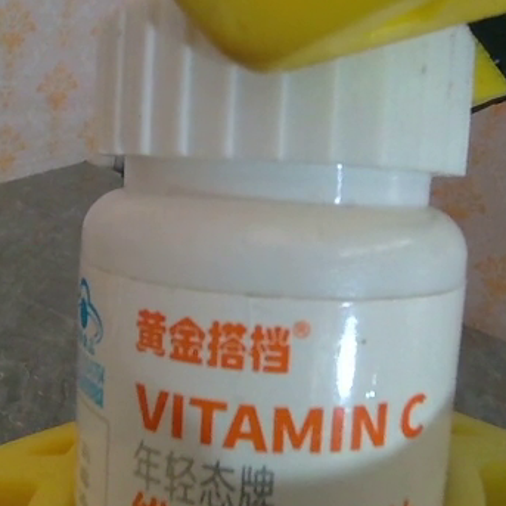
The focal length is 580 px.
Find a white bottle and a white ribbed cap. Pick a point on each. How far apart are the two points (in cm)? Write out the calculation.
White bottle: pixel (275, 272), depth: about 4.7 cm
White ribbed cap: pixel (390, 106), depth: about 4.9 cm
Difference across the image: about 1.7 cm
Depth difference = 4.9 - 4.7 = 0.2 cm
Total distance = sqrt(difference across the image^2 + depth difference^2) = sqrt(1.7^2 + 0.2^2) = 1.7 cm
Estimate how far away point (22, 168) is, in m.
0.63
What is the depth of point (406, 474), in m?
0.05
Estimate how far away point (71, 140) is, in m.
0.69
